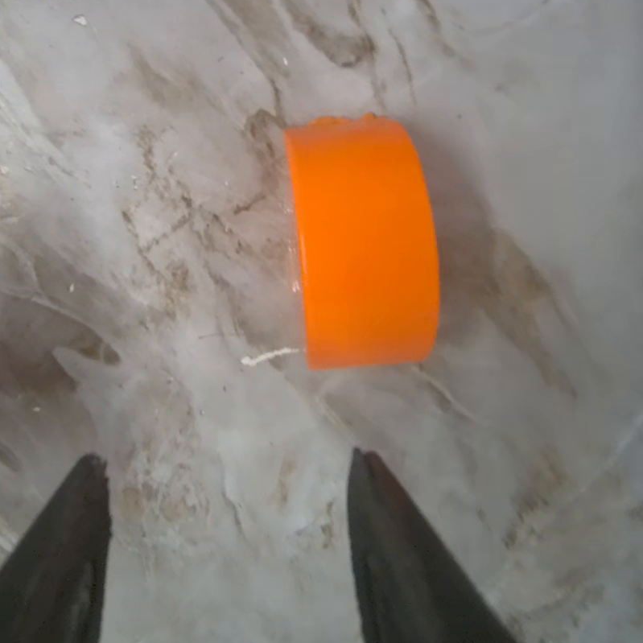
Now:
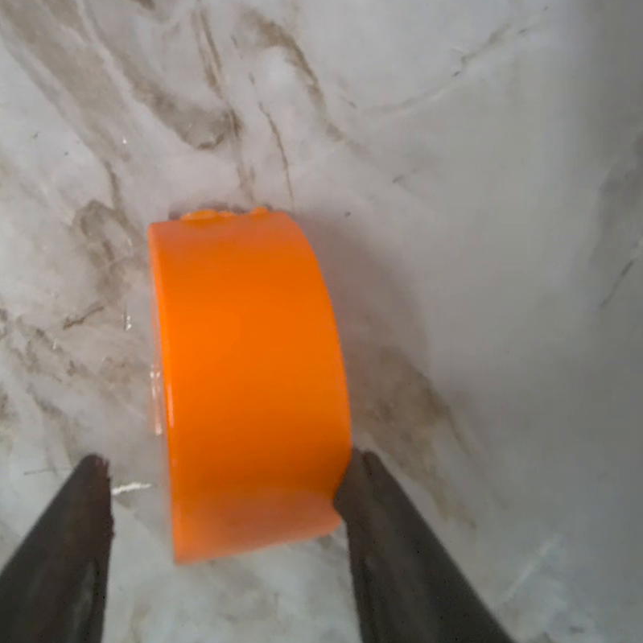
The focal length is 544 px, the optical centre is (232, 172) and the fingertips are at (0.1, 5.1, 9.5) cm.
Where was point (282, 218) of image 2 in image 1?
[387, 124]
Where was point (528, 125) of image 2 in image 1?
[604, 40]
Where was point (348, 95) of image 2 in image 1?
[458, 21]
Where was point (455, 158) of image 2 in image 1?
[545, 69]
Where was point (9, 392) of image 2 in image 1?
[189, 267]
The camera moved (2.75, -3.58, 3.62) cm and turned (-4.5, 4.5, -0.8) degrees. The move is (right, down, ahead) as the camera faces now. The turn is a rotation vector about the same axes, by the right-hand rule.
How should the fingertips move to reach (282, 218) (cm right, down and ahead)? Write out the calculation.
Same point in image 1: (387, 124)
Lens distortion: small
Without the rotation = (387, 124) rotated by (4.5, -4.5, 0.8) degrees = (344, 84)
Shift in y = 84 - 218 = -134 px
Pixels from centre = 84 - 172 = -88 px
Depth = (focal length × move down - pixels from centre × move ahead) / shift = (544 × (-3.58) - (-88) × 3.62) / (-134) = (-1947.52 - (-318.56)) / (-134) = -1628.96 / (-134) = 12.2 cm
Right of the camera = (x - centre x) × depth / focal length = (282 - 232) × 12.2 / 544 = 1.1 cm
Down from the camera = (y - centre y) × depth / focal length = (218 - 172) × 12.2 / 544 = 1.0 cm
Offset = (right, down, depth) - fingertips = (1.1, 1.0, 12.2) - (0.1, 5.1, 9.5) = (1.0, -4.1, 2.7) cm
Is that point where the fingertips would close? no
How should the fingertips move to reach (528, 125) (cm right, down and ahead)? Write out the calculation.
Same point in image 1: (604, 40)
Lens distortion: small
Without the rotation = (604, 40) rotated by (4.5, -4.5, 0.8) degrees = (553, 6)
Shift in y = 6 - 125 = -119 px
Pixels from centre = 6 - 172 = -166 px
Depth = (focal length × move down - pixels from centre × move ahead) / shift = (544 × (-3.58) - (-166) × 3.62) / (-119) = (-1947.52 - (-600.92)) / (-119) = -1346.6 / (-119) = 11.3 cm
Right of the camera = (x - centre x) × depth / focal length = (528 - 232) × 11.3 / 544 = 6.1 cm
Down from the camera = (y - centre y) × depth / focal length = (125 - 172) × 11.3 / 544 = -1.0 cm
Offset = (right, down, depth) - fingertips = (6.1, -1.0, 11.3) - (0.1, 5.1, 9.5) = (6.0, -6.1, 1.8) cm
Is that point where the fingertips would close? no
